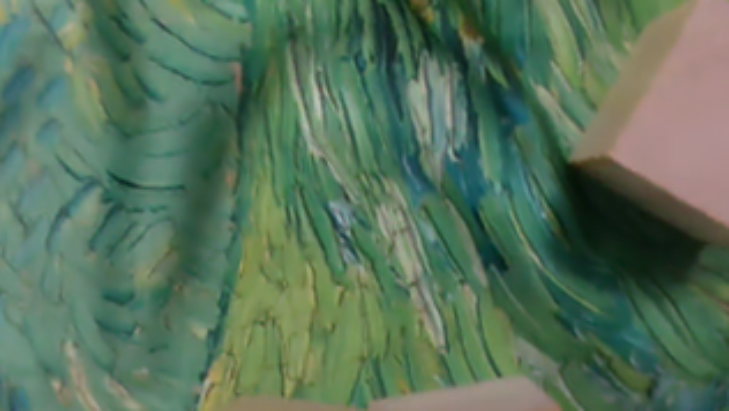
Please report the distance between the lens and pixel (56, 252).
36.6 centimeters

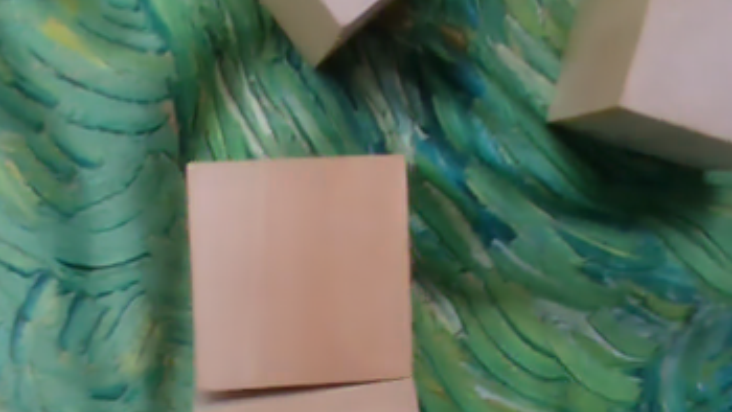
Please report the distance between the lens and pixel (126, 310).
28.5 centimeters

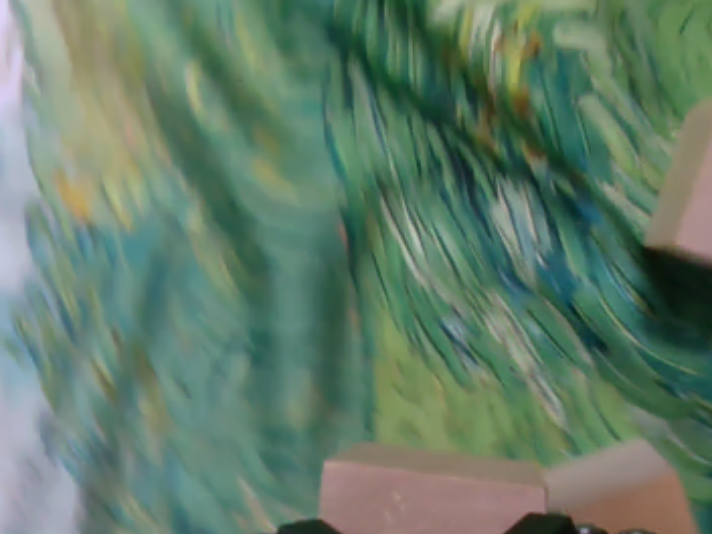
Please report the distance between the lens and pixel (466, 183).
36.0 centimeters

